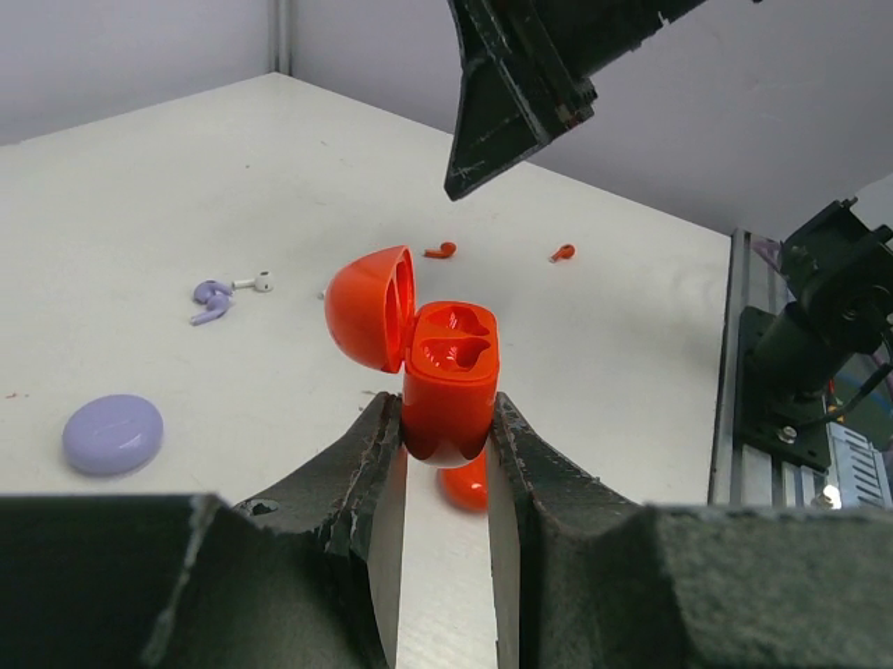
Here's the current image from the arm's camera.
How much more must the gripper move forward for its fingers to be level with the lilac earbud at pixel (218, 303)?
Approximately 7.8 inches

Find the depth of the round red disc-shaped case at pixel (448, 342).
Approximately 4.9 inches

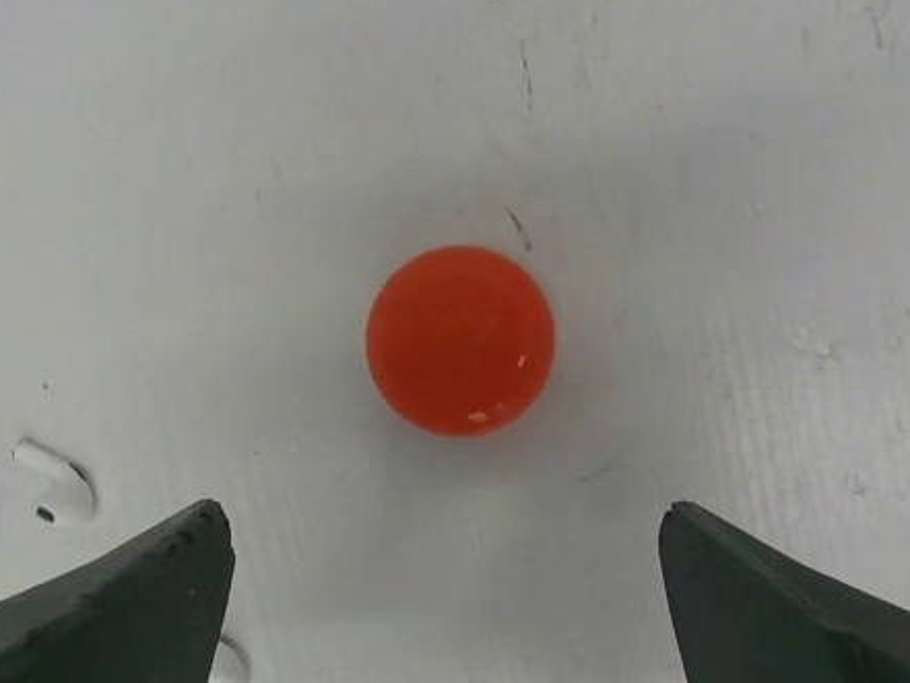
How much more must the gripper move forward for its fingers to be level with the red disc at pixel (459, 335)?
Approximately 2.5 inches

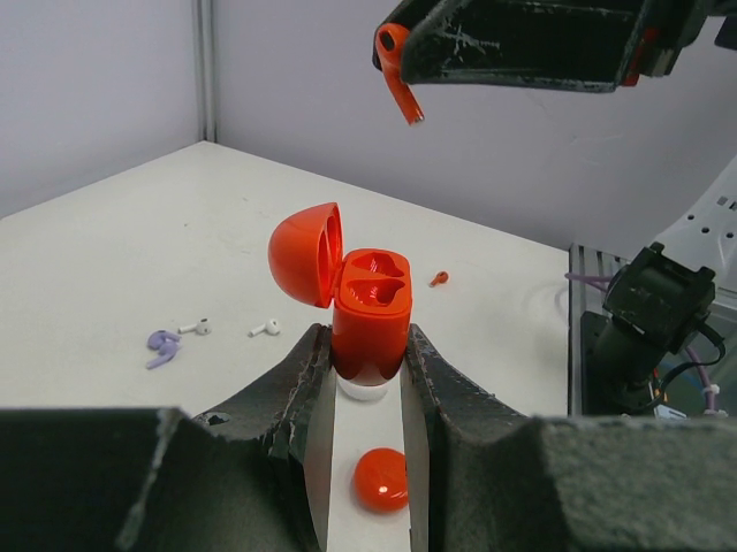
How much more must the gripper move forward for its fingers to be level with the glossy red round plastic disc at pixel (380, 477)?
Approximately 0.8 inches

